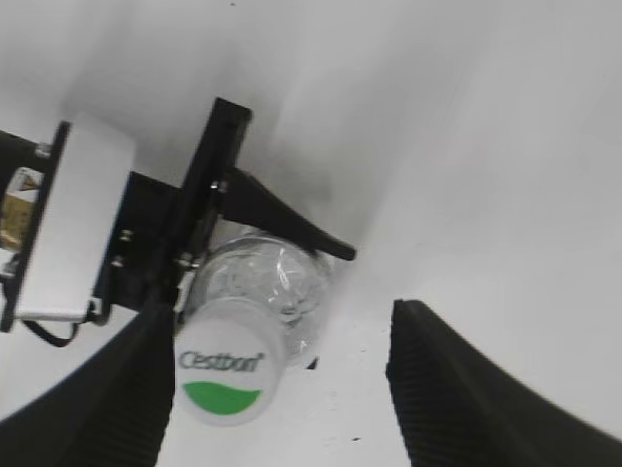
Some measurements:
Would you say the white cap at <229, 348> sits to the left of the claw?
yes
If the bottle at <248, 331> marks the destination, how far should the white cap at <229, 348> travel left/right, up/down and forward/back as the camera sees it? Report lengths in cm.
0.4 cm to the right / 0.3 cm up / 0.0 cm forward
